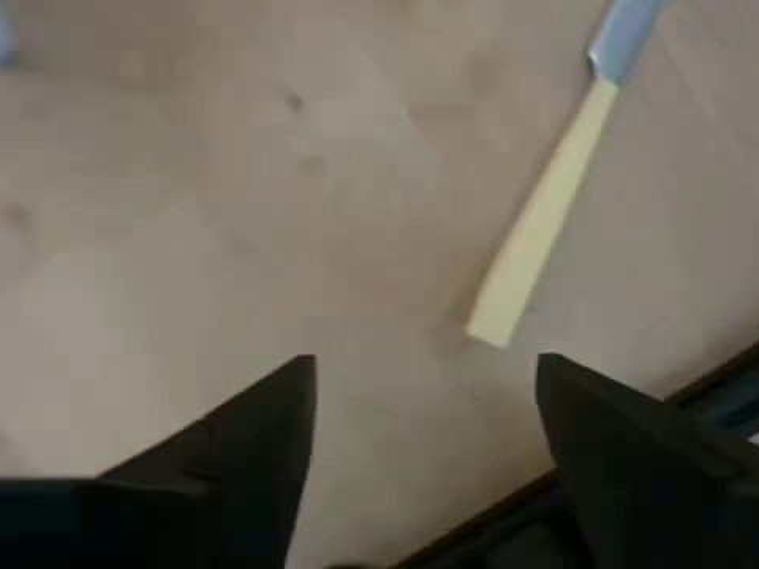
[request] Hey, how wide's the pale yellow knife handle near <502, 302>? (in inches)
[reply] The pale yellow knife handle near <502, 302>: about 0.7 in.
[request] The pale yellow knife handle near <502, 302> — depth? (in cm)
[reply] Close to 21.8 cm.
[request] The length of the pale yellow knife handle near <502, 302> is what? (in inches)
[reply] 4.6 in or so.
